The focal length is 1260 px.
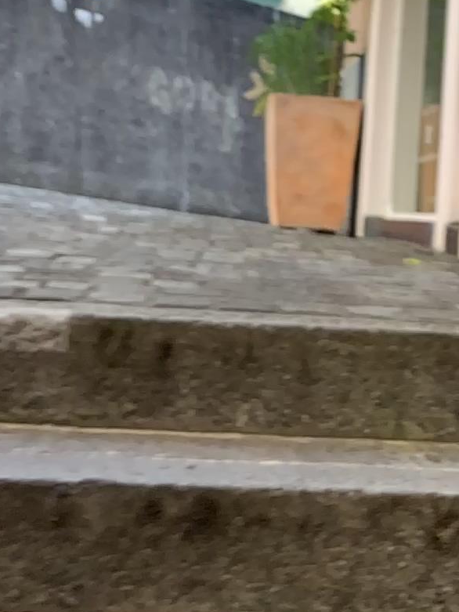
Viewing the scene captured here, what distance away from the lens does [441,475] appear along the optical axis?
1.64 metres

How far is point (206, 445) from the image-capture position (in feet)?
5.61

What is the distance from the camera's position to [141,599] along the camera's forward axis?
1.59 metres

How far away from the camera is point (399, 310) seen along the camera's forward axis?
207 centimetres

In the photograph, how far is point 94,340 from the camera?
188 cm

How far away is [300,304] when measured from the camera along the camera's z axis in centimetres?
213

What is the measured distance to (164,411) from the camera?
188cm
